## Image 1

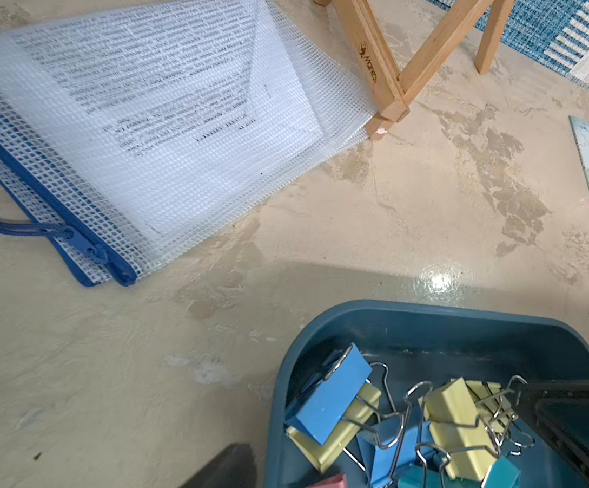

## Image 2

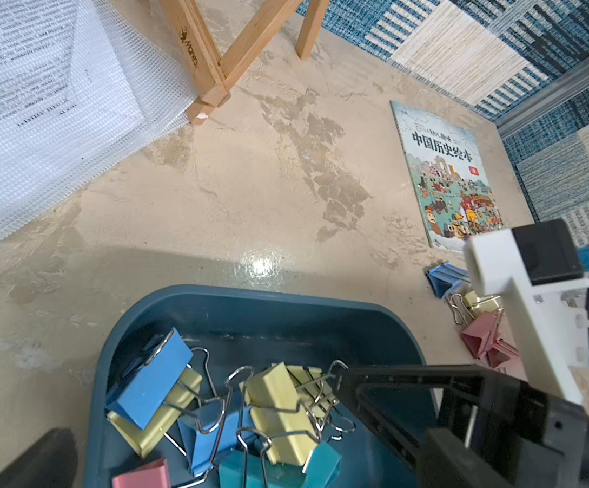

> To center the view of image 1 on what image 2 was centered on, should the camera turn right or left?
Right.
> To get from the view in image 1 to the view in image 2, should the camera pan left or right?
Right.
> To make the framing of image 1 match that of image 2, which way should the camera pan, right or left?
Right.
